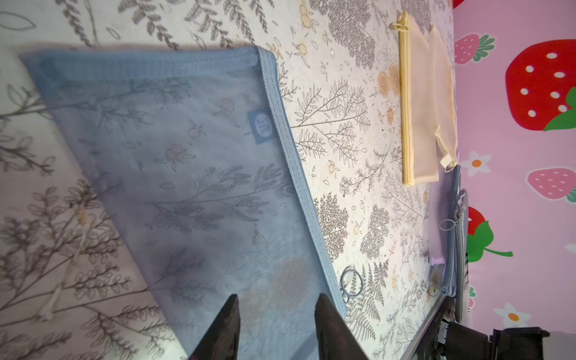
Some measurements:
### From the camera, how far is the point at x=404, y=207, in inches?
11.6

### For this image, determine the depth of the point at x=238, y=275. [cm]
12.7

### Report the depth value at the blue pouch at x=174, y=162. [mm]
107

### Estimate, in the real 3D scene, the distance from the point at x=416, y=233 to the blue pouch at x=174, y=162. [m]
0.362

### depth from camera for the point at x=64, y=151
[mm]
82

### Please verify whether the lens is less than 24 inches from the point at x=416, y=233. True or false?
True.

